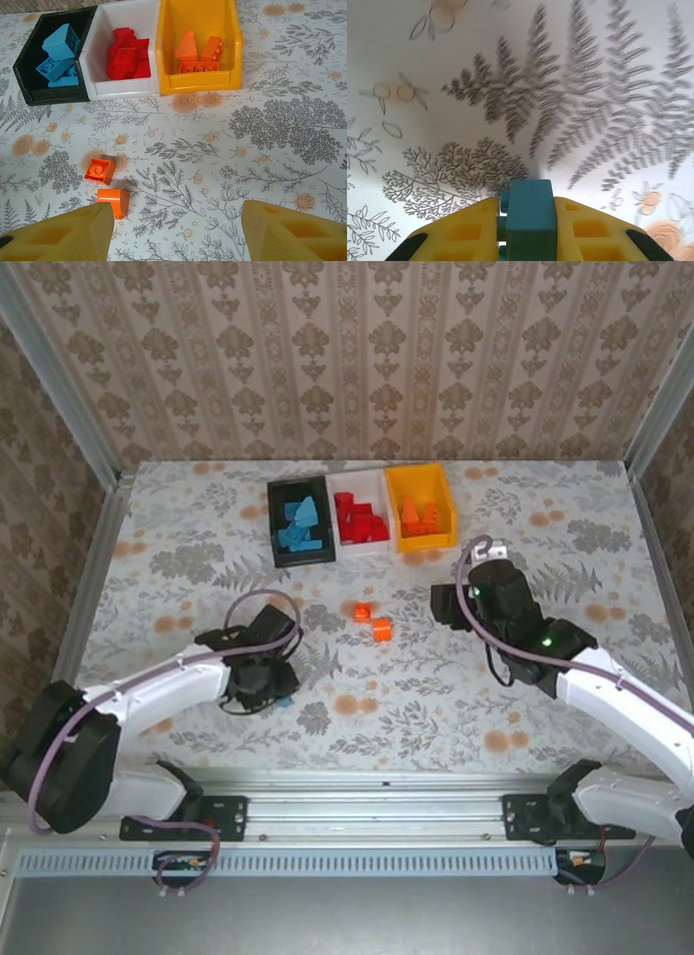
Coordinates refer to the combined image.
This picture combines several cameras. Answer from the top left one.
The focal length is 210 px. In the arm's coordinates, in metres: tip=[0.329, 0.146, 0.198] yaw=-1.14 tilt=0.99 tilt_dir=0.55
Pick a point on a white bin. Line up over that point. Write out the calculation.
White bin: pixel (100, 32)
Spot straight below the gripper: (205, 239)
Gap right in the image: about -0.151 m
Gap up in the image: about 0.323 m
Image right, in the arm's axes = (cos(yaw), sin(yaw)) = (cos(-1.14), sin(-1.14)) = (0.418, -0.909)
Image up, in the arm's axes = (-sin(yaw), cos(yaw)) = (0.909, 0.418)
Move = gap right * image right + gap up * image up = -0.151 * (0.418, -0.909) + 0.323 * (0.909, 0.418) = (0.230, 0.272) m
New position = tip + move = (0.329, 0.146) + (0.230, 0.272) = (0.559, 0.418) m
Distance to move = sqrt(0.230^2 + 0.272^2) = 0.356 m
Already lined up (within 0.02 m)? 0.356 >= 0.02, so no
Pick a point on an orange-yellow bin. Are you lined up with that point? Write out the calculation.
Orange-yellow bin: pixel (197, 84)
Spot straight below the gripper: (205, 239)
Gap right in the image: about 0.009 m, after correcting for the viewing angle (in raw pixels, the point is left of the landing spot)
Gap up in the image: about 0.203 m
Image right, in the arm's axes = (cos(yaw), sin(yaw)) = (cos(-1.14), sin(-1.14)) = (0.418, -0.909)
Image up, in the arm's axes = (-sin(yaw), cos(yaw)) = (0.909, 0.418)
Move = gap right * image right + gap up * image up = 0.009 * (0.418, -0.909) + 0.203 * (0.909, 0.418) = (0.188, 0.077) m
New position = tip + move = (0.329, 0.146) + (0.188, 0.077) = (0.517, 0.223) m
Distance to move = sqrt(0.188^2 + 0.077^2) = 0.203 m
Lined up (within 0.02 m)? 0.203 >= 0.02, so no
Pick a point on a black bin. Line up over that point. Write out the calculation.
Black bin: pixel (32, 95)
Spot straight below the gripper: (205, 239)
Gap right in the image: about -0.274 m
Gap up in the image: about 0.224 m
Image right, in the arm's axes = (cos(yaw), sin(yaw)) = (cos(-1.14), sin(-1.14)) = (0.418, -0.909)
Image up, in the arm's axes = (-sin(yaw), cos(yaw)) = (0.909, 0.418)
Move = gap right * image right + gap up * image up = -0.274 * (0.418, -0.909) + 0.224 * (0.909, 0.418) = (0.089, 0.343) m
New position = tip + move = (0.329, 0.146) + (0.089, 0.343) = (0.418, 0.489) m
Distance to move = sqrt(0.089^2 + 0.343^2) = 0.354 m
Already lined up (within 0.02 m)? 0.354 >= 0.02, so no
